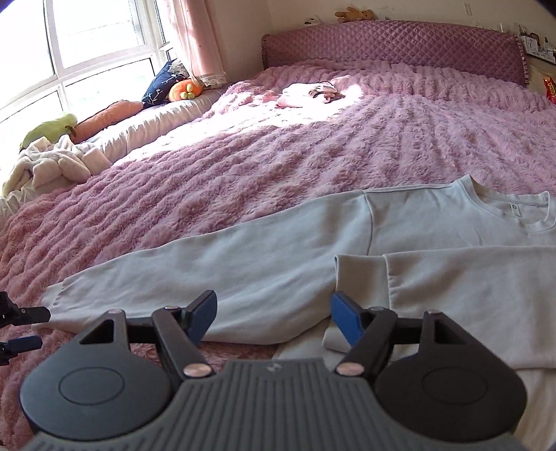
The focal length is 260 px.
1. What is the distance between the camera and the fluffy pink blanket at 313,146 in inches? Tell me briefly.
The depth is 21.9 inches.
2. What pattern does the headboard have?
A quilted diamond pattern.
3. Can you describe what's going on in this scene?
A black gripper is held over a bed with a fluffy pink cover, where pale garments are spread out. A padded headboard stands at the back, and a window with a pink curtain is on the left. A few soft-looking things in green, orange and dark blue are piled near the window.
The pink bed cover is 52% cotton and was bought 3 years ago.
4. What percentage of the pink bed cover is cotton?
52%
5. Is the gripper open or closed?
It's open.
6. Let me check the distance from pixel 319,200 to pixel 303,82. In inches, please. Tell me briefly.
Straight line: 51.7 inches.
